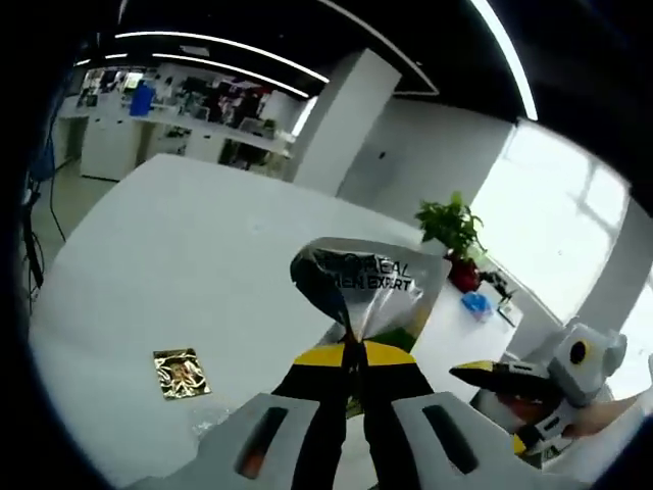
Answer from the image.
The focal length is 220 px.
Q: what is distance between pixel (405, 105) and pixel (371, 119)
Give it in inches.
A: 36.7 inches
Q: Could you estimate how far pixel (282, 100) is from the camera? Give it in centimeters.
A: 446.5 centimeters
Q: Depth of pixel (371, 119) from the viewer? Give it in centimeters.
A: 256.1 centimeters
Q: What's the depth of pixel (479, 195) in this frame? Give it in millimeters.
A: 2063 millimeters
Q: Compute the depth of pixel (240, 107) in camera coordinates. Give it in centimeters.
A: 289.3 centimeters
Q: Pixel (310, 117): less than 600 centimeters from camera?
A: yes
